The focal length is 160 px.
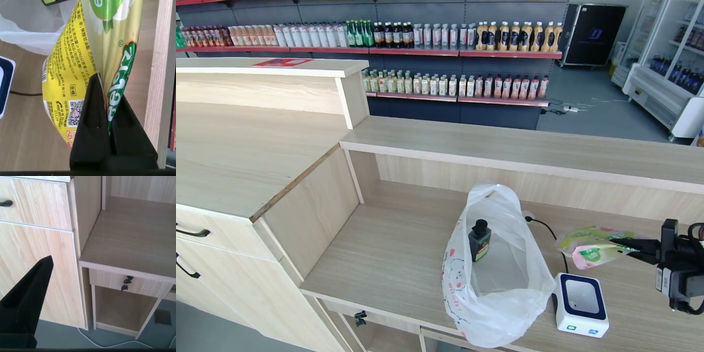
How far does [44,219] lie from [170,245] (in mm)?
422

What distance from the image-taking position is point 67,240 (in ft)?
1.555

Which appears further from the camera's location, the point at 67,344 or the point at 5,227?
the point at 67,344

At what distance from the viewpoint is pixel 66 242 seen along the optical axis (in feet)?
1.582

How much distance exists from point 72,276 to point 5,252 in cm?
26.4

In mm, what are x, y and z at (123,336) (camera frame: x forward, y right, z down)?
(1000, 230, 466)

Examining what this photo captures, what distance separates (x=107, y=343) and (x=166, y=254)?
71.7 centimetres

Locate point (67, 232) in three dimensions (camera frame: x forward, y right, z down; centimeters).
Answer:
(45.2, -5.6, -8.4)

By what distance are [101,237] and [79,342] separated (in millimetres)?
723

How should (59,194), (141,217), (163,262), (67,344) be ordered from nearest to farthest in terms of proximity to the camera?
(59,194) → (163,262) → (141,217) → (67,344)

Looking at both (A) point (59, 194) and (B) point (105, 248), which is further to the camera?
(B) point (105, 248)

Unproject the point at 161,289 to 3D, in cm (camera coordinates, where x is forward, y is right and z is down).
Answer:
(52.1, 24.8, 8.6)

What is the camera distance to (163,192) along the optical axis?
694mm

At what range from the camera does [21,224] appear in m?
0.484

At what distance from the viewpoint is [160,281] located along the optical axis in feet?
1.614

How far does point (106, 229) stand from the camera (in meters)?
0.616

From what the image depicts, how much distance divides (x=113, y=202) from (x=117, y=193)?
6.4 centimetres

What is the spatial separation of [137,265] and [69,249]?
0.706ft

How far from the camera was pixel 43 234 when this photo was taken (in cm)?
48.3

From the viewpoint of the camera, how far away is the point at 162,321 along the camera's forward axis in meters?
1.041

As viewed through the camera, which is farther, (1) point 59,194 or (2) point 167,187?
(2) point 167,187

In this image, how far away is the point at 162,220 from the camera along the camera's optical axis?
0.638 metres

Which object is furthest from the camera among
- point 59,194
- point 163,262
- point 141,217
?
point 141,217
